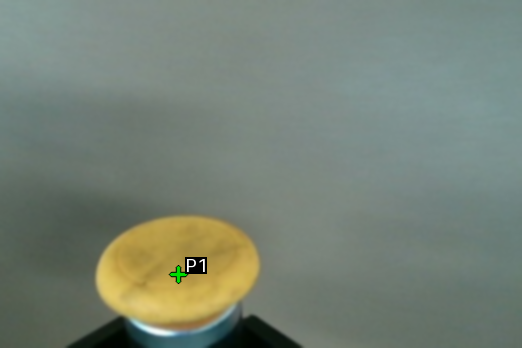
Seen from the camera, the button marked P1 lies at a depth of 113 millimetres.
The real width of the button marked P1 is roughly 41 millimetres.
